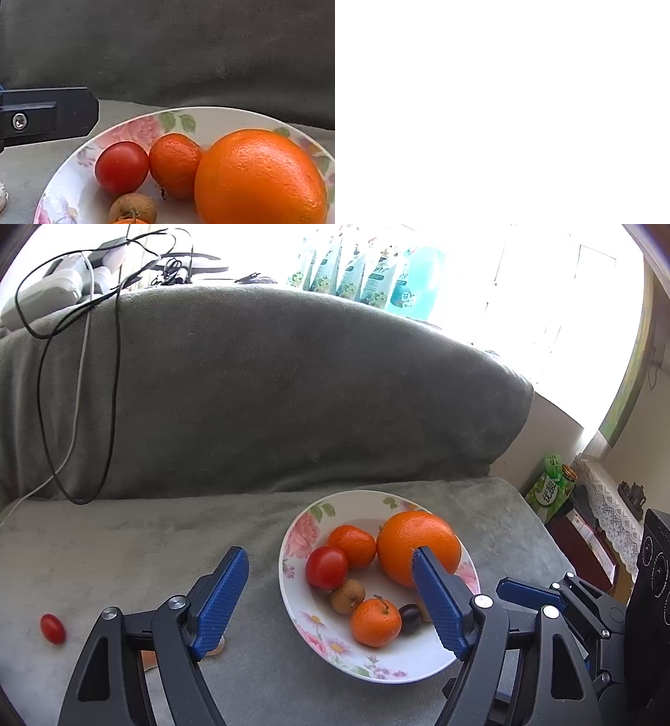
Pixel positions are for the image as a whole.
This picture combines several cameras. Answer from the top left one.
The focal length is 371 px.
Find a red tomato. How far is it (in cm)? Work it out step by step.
Location: (122, 167)
Opposite edges: (102, 188), (141, 148)
Size in pixels = √((141 - 102)² + (188 - 148)²) = 56 px
Real size ≈ 3.3 cm
Depth = focal length · real size / size in pixels = 371 · 3.3 / 56 = 21.9 cm
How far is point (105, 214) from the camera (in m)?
0.222
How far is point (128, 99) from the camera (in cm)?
35.9
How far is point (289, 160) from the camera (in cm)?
16.4
